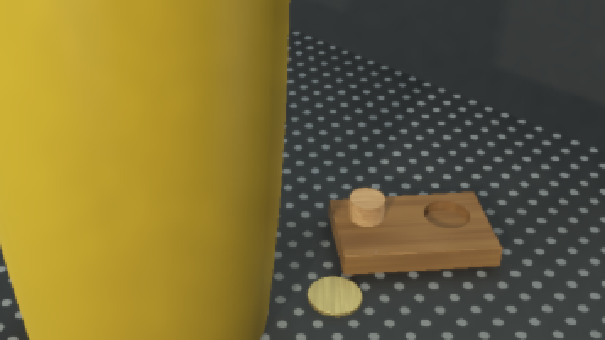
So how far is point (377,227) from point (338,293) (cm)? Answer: 4.2
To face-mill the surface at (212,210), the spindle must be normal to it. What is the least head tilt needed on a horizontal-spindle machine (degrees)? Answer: 3
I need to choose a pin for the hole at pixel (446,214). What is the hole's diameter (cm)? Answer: 2.2
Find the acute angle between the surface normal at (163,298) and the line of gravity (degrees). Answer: 86
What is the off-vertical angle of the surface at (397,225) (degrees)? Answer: 90
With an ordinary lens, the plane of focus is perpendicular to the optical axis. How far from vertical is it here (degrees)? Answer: 35
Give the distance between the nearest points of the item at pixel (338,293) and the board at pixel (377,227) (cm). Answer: 0.4
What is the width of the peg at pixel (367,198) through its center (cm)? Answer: 1.6
